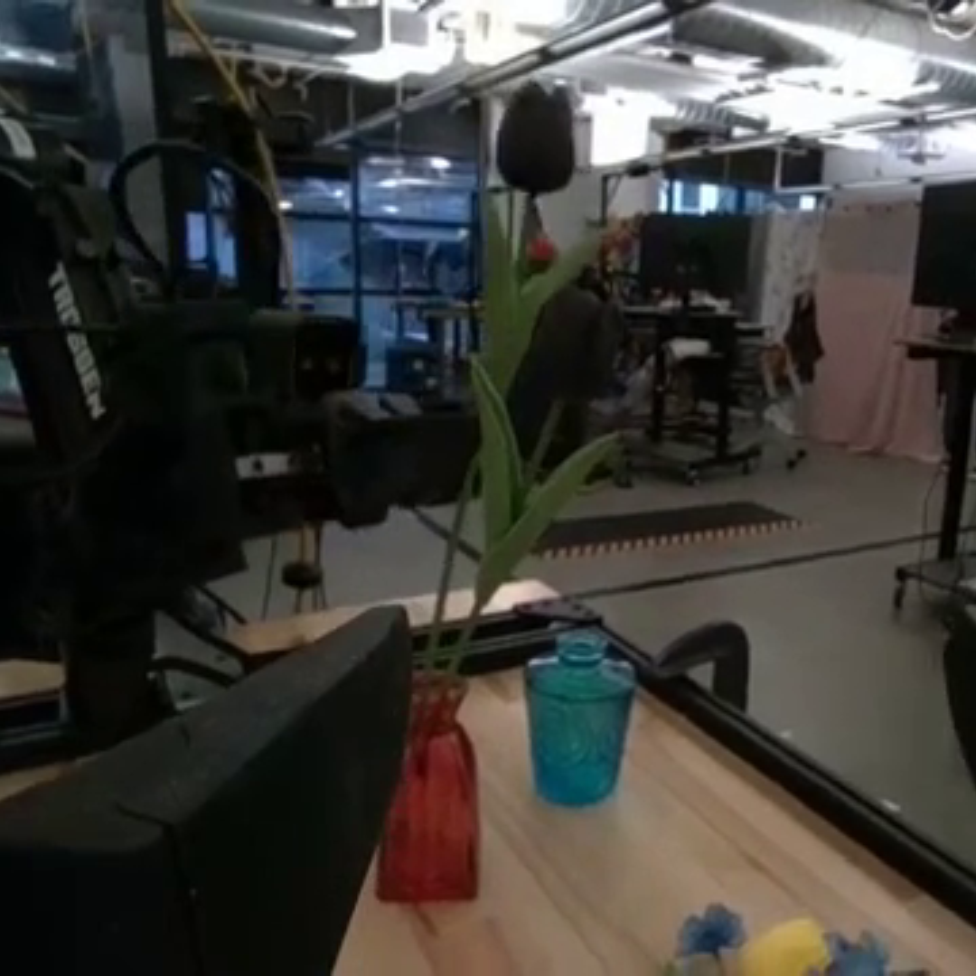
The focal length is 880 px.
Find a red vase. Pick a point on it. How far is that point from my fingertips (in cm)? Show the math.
Where the fingertips would meet: at (690, 642), depth ≈ 10.9 cm
Red vase: at (429, 839), depth ≈ 44.4 cm
Forward = object depth − fingertip depth = 44.4 − 10.9 = 33.5 cm
Right of the fingertips ≈ -9.9 cm
Down from the fingertips ≈ 15.7 cm
Total distance = √(forward² + right² + down²) = √(33.5² + (-9.9)² + 15.7²) = 38.3 cm
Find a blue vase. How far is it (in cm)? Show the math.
Pixel: (581, 681)
Opposite edges: (581, 633), (581, 803)
Size in pixels = 803 − 633 = 170 px
Physical size ≈ 10.3 cm
Depth = focal length × physical size / size in pixels = 880 × 10.3 / 170 = 53.3 cm
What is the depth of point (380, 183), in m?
5.220
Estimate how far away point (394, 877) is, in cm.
44.4
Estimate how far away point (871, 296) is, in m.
5.297
